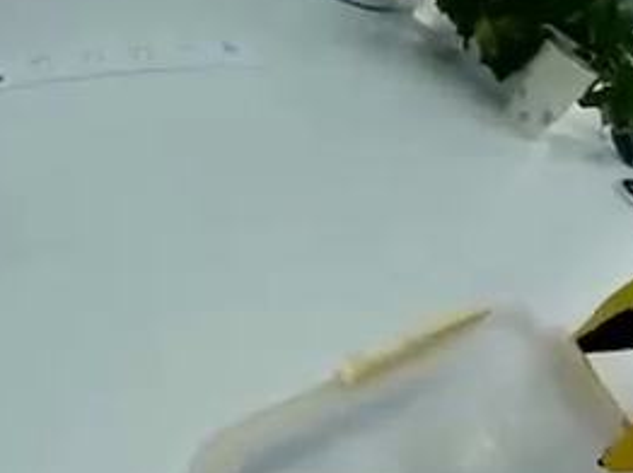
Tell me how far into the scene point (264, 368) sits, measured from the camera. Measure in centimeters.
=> The depth is 23 cm.
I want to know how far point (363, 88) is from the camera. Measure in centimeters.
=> I'd estimate 48 cm.
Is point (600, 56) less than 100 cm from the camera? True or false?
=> True.
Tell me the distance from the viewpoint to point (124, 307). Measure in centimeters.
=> Close to 23 cm.
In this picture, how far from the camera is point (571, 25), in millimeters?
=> I'd estimate 516 mm.
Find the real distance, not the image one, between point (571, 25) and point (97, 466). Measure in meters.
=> Close to 0.62 m.
